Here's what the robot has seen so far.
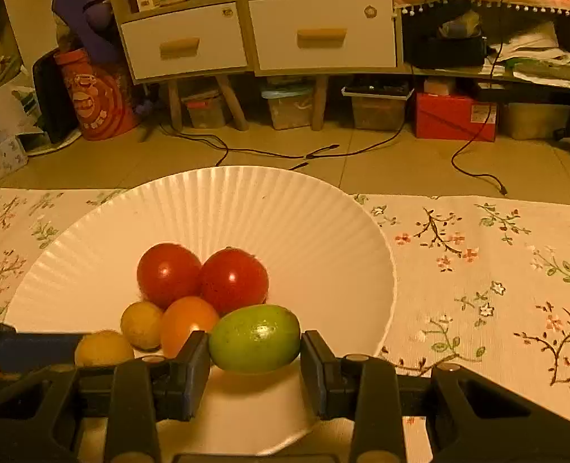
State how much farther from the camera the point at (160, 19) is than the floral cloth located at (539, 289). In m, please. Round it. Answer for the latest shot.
0.79 m.
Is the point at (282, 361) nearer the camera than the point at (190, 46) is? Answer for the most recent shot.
Yes.
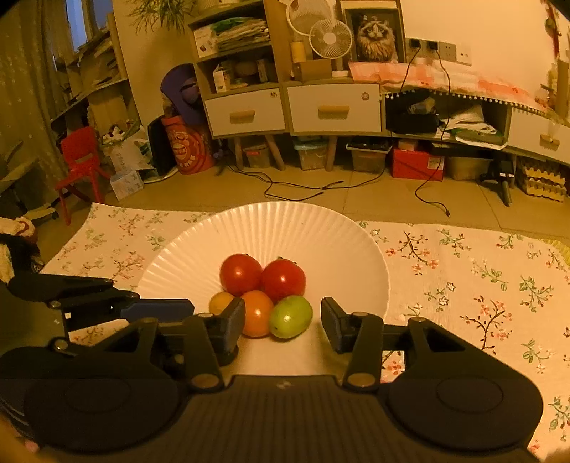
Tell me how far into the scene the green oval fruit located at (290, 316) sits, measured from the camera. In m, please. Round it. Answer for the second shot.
0.17 m.
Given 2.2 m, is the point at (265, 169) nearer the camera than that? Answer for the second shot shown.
Yes.
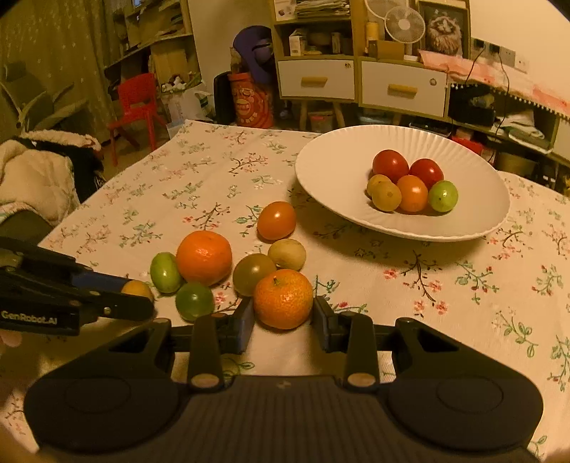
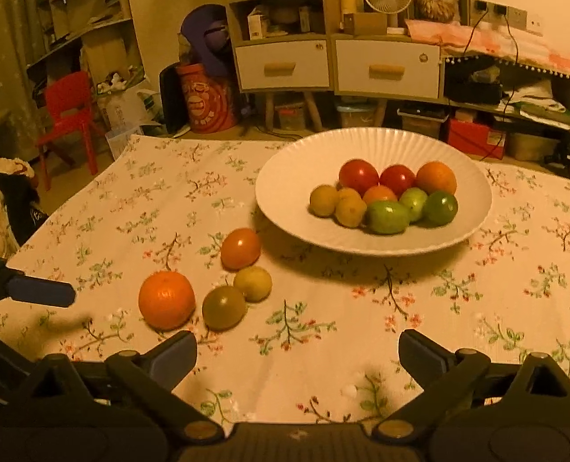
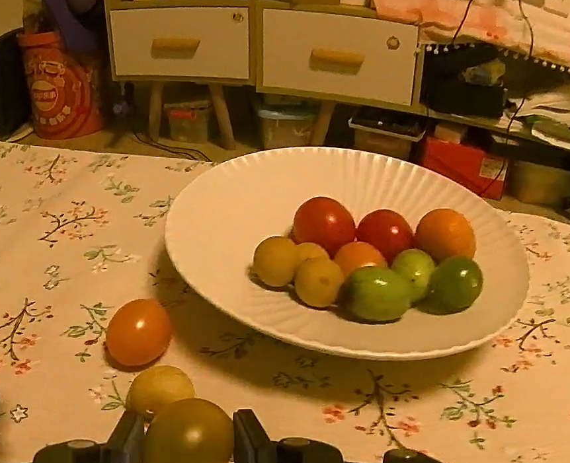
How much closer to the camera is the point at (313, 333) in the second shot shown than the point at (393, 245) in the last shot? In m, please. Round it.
0.10 m.
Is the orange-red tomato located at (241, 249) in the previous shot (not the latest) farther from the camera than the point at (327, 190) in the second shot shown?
No.
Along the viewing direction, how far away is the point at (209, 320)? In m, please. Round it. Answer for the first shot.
0.19 m.
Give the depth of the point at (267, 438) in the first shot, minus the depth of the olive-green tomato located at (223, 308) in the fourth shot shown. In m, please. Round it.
-0.08 m.
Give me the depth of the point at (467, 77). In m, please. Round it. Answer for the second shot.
0.67 m.
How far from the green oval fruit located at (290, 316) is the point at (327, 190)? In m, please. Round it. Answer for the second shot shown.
0.88 m.
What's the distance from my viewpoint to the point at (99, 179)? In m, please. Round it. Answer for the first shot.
1.11 m.
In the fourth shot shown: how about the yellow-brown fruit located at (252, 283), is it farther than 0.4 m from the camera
No.
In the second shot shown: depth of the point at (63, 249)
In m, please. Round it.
0.37 m.
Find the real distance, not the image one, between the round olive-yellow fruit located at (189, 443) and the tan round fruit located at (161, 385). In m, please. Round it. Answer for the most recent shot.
0.07 m.
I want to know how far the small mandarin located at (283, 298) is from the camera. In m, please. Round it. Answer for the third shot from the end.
0.14 m.
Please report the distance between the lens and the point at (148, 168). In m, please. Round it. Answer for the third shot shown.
0.38 m.
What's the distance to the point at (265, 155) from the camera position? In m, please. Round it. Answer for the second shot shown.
1.19 m.
